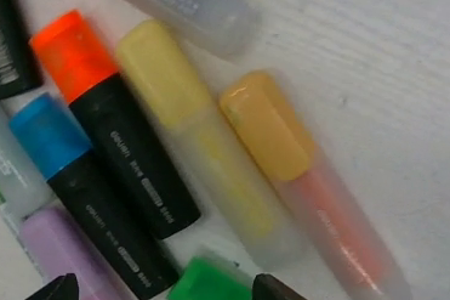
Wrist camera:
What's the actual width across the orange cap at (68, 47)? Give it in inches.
1
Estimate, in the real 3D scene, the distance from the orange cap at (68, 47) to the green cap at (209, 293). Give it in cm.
12
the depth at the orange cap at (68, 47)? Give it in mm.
199
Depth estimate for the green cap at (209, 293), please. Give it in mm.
214
